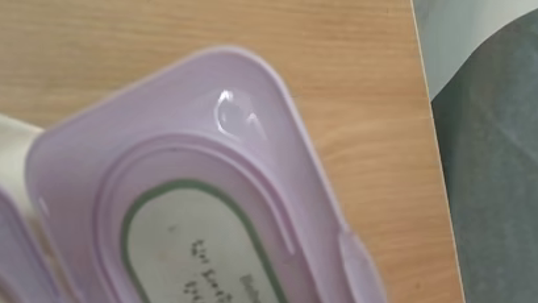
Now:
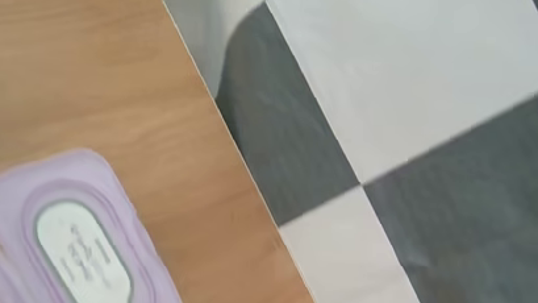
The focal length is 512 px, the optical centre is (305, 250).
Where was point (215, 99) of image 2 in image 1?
[433, 118]
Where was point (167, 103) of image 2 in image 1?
[377, 107]
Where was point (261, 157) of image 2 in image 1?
[476, 214]
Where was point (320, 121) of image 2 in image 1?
out of view
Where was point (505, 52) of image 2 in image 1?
out of view
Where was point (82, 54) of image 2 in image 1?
[290, 12]
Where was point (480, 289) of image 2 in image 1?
out of view
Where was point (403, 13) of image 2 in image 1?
out of view
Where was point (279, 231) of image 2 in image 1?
out of view
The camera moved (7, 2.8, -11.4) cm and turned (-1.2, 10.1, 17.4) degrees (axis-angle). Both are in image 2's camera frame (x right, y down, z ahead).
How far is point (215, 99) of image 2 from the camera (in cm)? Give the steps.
Match in image 1: (433, 118)
Lens distortion: small
With the camera's turn undone = (433, 118) rotated by (1.2, -10.1, -17.4) degrees = (296, 91)
Disparity in x = 296 - 215 = 81 px
Pixels from centre = 296 - 305 = -9 px
Depth = (focal length * move right - pixels from centre * move ahead) / disparity = (512 * 7 - (-9) * (-11.4)) / 81 = (3584 - 102.6) / 81 = 3481.4 / 81 = 43.0 cm
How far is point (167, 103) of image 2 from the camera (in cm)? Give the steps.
Match in image 1: (377, 107)
Lens distortion: small
With the camera's turn undone = (377, 107) rotated by (1.2, -10.1, -17.4) degrees = (240, 94)
Disparity in x = 240 - 167 = 73 px
Pixels from centre = 240 - 305 = -65 px
Depth = (focal length * move right - pixels from centre * move ahead) / disparity = (512 * 7 - (-65) * (-11.4)) / 73 = (3584 - 741) / 73 = 2843 / 73 = 38.9 cm
